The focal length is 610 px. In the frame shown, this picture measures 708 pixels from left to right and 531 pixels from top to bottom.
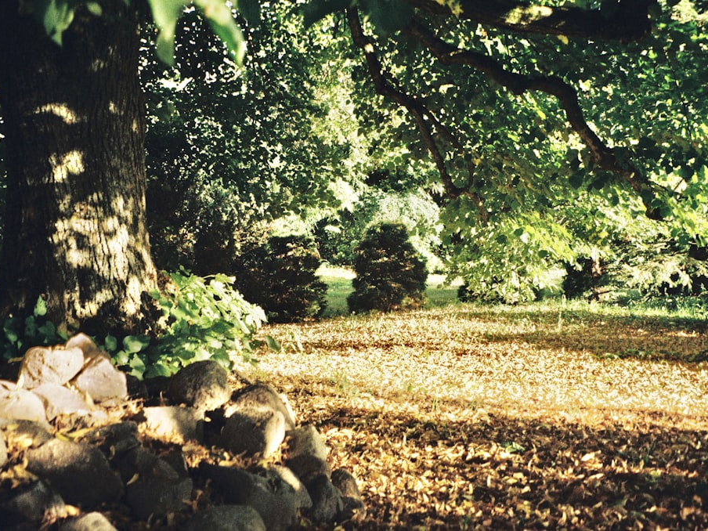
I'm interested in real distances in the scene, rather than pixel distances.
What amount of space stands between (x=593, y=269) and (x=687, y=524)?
14.3 m

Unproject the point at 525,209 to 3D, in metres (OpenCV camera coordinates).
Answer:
(2.04, -0.66, 7.17)

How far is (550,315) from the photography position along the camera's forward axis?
1380 cm

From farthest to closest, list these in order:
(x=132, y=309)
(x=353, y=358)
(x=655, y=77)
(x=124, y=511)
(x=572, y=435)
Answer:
(x=353, y=358) > (x=655, y=77) > (x=572, y=435) > (x=132, y=309) > (x=124, y=511)

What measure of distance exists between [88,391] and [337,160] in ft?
22.6

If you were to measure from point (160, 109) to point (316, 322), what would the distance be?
641 centimetres

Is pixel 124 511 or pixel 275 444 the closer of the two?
pixel 124 511

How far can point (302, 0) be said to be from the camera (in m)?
8.26

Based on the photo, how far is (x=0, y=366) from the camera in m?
3.40

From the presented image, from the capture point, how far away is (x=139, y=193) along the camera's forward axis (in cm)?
427

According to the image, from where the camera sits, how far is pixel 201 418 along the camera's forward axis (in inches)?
135

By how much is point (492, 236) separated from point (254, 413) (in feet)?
15.8

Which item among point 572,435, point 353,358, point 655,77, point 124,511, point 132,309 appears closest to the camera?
point 124,511

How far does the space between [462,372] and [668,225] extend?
4.46 metres

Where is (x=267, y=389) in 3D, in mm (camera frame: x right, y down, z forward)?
(-534, 767, 3758)

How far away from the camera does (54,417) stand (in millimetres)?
2996

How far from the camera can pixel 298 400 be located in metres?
5.73

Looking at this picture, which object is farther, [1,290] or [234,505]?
[1,290]

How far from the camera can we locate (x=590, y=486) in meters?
3.82

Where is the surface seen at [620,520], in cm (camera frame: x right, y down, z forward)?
(149, 143, 339)

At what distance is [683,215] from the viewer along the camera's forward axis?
7.06 metres

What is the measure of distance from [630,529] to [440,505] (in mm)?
1040

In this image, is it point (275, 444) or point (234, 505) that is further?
point (275, 444)
